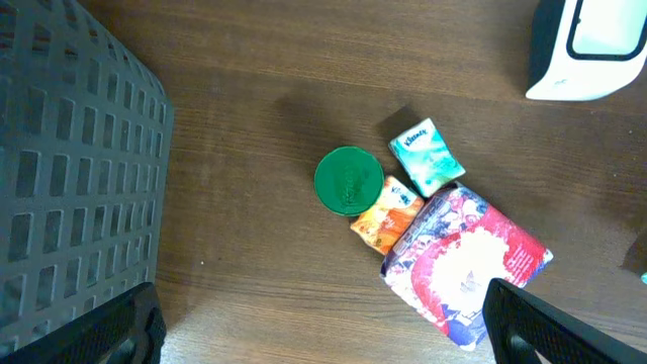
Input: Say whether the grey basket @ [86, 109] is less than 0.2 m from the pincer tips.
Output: No.
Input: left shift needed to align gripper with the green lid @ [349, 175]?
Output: No.
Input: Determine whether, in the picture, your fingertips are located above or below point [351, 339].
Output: Above.
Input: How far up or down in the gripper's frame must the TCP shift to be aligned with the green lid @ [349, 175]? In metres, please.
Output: down by 0.058
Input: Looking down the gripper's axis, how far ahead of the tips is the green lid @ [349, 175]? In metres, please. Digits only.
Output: 0.210
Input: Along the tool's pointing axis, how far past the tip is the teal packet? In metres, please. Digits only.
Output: 0.271
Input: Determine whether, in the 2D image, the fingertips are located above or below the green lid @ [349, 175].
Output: Below.
